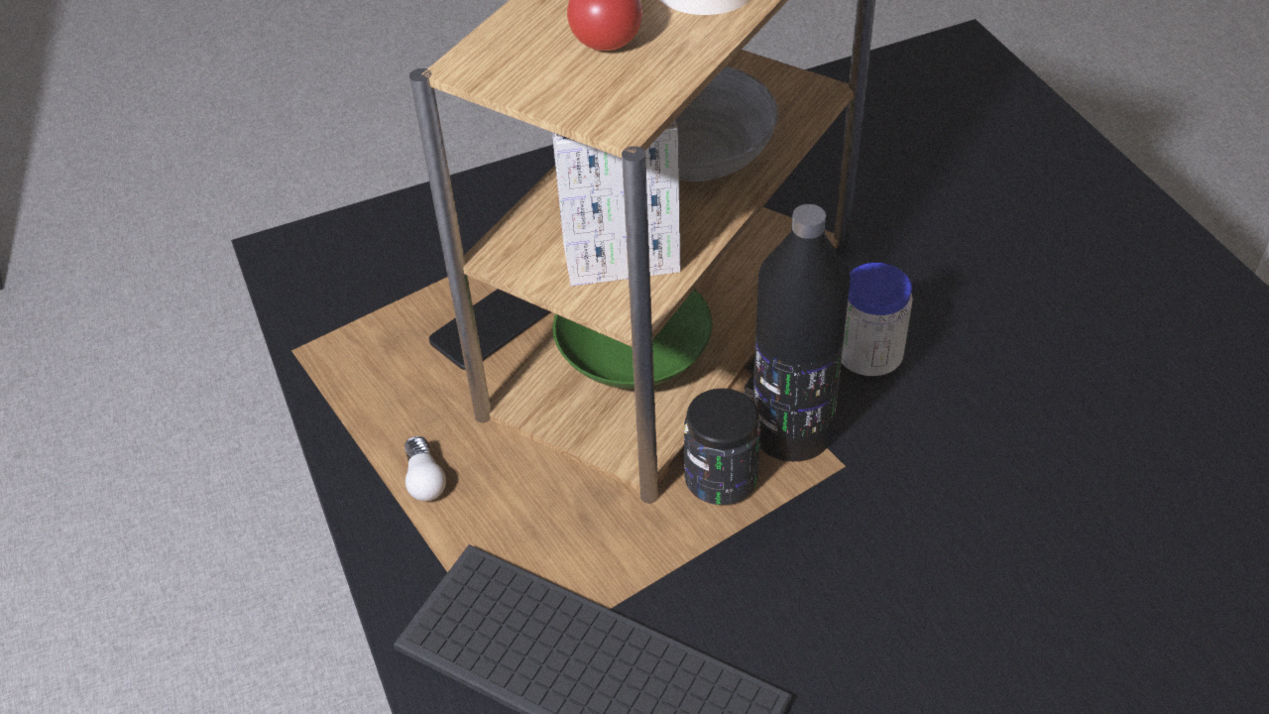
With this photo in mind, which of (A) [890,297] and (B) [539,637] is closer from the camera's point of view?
(B) [539,637]

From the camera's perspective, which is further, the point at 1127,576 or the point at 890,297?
the point at 890,297

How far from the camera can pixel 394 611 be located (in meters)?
1.326

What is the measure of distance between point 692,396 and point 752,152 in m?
0.294

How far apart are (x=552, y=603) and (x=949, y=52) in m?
1.058

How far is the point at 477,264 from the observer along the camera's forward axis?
1.319 metres

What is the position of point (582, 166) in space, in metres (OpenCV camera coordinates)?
(-0.046, -0.169, 1.187)

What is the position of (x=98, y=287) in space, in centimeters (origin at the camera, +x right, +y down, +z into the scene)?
(-108.8, -14.2, 272.6)

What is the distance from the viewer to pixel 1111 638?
127.7 centimetres

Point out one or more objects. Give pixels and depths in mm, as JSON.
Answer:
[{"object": "jar", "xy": [876, 319], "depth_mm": 1440}, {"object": "keyboard", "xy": [566, 651], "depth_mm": 1269}]

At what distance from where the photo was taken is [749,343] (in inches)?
60.61

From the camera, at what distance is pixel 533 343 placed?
1564mm

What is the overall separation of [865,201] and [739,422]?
49.8 cm

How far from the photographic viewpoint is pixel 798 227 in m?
1.231

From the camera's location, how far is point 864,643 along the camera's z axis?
1.283m

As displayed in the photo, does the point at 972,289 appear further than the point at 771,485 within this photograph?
Yes

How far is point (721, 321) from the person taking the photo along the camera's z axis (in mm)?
1564

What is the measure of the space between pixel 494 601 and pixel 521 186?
63.9 cm
